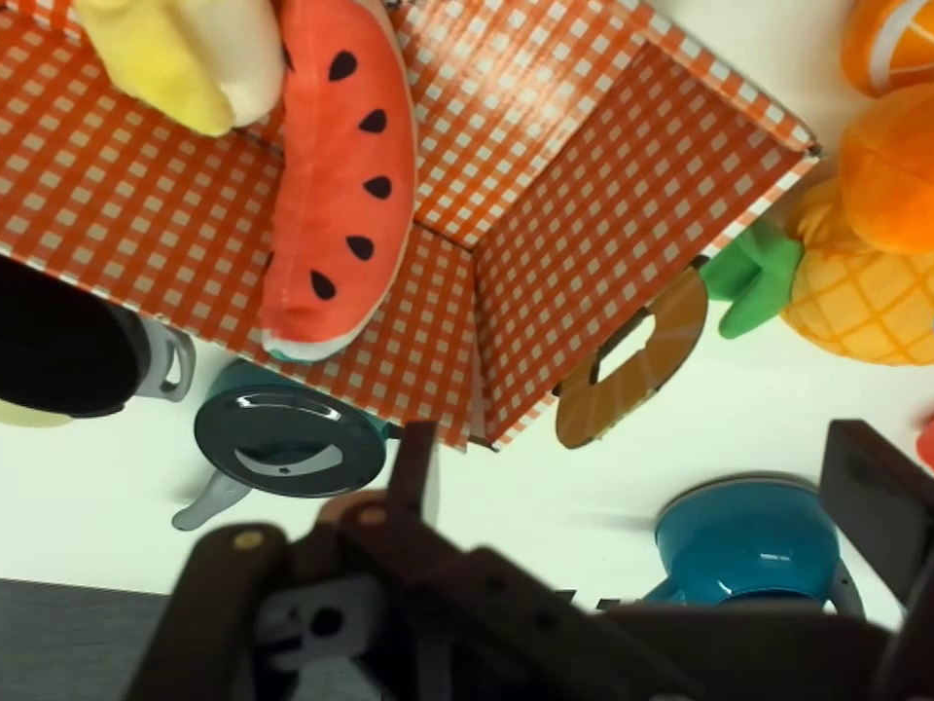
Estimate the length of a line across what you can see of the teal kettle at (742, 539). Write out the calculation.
Real span ≈ 12.2 cm
Opposite edges: (654, 532), (839, 547)
Span in pixels = sqrt((839 - 654)^2 + (547 - 532)^2) = 186 px
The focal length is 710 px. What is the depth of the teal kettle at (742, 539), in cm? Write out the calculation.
Distance from the camera = focal length * real span / span in pixels = 710 * 12.2 / 186 = 46.6 cm
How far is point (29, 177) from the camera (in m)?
0.249
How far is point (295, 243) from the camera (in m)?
0.263
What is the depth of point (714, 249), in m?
0.230
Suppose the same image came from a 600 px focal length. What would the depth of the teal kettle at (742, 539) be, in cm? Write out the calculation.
Distance from the camera = focal length * real span / span in pixels = 600 * 12.2 / 186 = 39.4 cm
